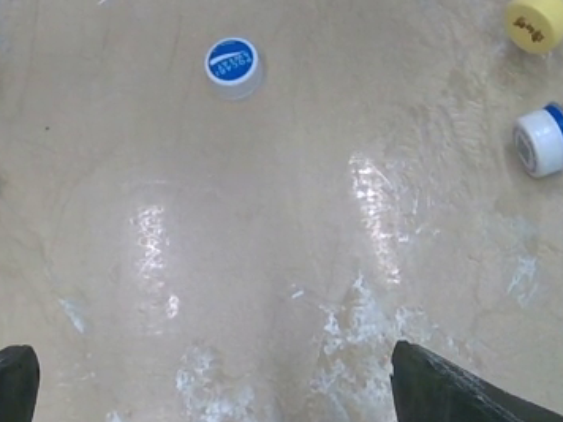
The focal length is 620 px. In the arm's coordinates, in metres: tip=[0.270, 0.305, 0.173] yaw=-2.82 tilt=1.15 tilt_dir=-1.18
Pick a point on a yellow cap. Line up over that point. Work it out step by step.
Yellow cap: at (540, 15)
Where the gripper would land: (268, 407)
Gap right in the picture ≈ 0.131 m
Gap up in the picture ≈ 0.167 m
Picture right, in the arm's axes = (cos(yaw), sin(yaw)) = (cos(-2.82), sin(-2.82)) = (-0.949, -0.316)
Picture up, in the arm's axes = (-sin(yaw), cos(yaw)) = (0.316, -0.949)
Move = gap right × picture right + gap up × picture up = 0.131 × (-0.949, -0.316) + 0.167 × (0.316, -0.949) = (-0.072, -0.200) m
New position = tip + move = (0.270, 0.305) + (-0.072, -0.200) = (0.198, 0.105) m
Length of the move = √((-0.072)² + (-0.200)²) = 0.213 m
Lined up to begin with (within 0.02 m)? 0.213 ≥ 0.02, so no
